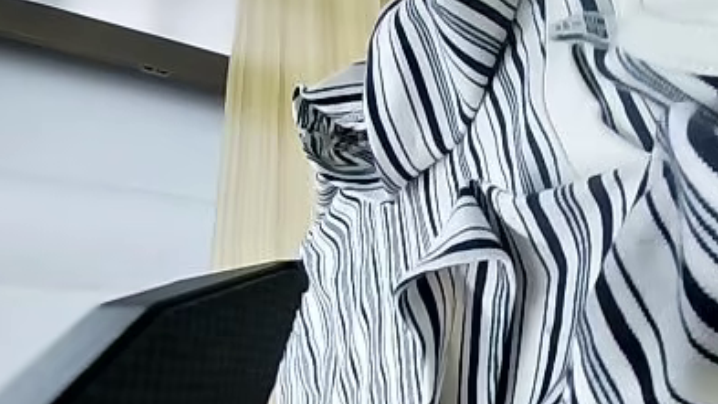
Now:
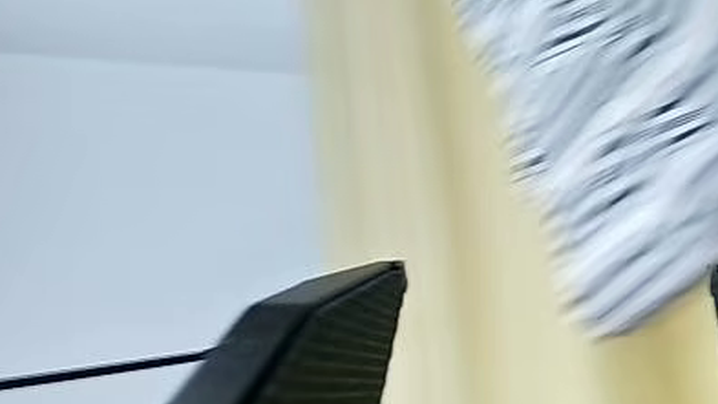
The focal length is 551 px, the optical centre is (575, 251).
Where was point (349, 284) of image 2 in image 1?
on the gripper
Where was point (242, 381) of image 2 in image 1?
on the gripper
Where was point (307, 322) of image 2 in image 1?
on the gripper
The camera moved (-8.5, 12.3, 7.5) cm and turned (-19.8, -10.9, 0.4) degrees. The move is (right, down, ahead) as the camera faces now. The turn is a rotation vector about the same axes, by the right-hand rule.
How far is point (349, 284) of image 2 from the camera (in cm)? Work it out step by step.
Same point in image 1: it moves with the camera, so can't triangulate
Estimated depth ≈ 8.2 cm
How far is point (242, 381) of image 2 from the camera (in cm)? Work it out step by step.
Same point in image 1: it moves with the camera, so can't triangulate
Estimated depth ≈ 5.8 cm
